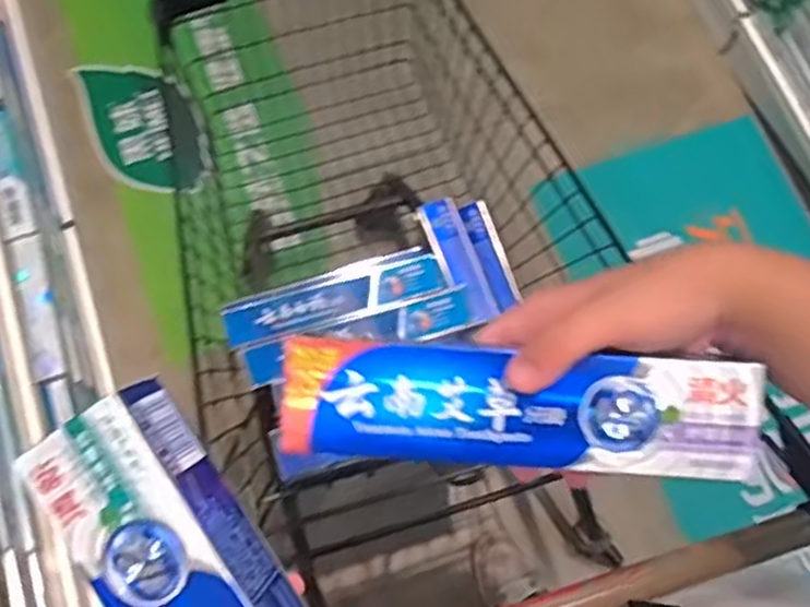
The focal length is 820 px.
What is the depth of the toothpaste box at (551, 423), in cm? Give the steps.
Opposite edges: (284, 395), (760, 423)
Physical size ~ 23.5 cm
Size in the image = sqrt((760 - 284)**2 + (423 - 395)**2) = 477 px
Depth = focal length * physical size / size in the image = 820 * 23.5 / 477 = 40.4 cm
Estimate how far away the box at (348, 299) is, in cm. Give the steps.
Opposite edges: (224, 328), (440, 265)
Physical size ~ 22.0 cm
Size in the image = sqrt((440 - 224)**2 + (328 - 265)**2) = 225 px
Depth = focal length * physical size / size in the image = 820 * 22.0 / 225 = 80.2 cm
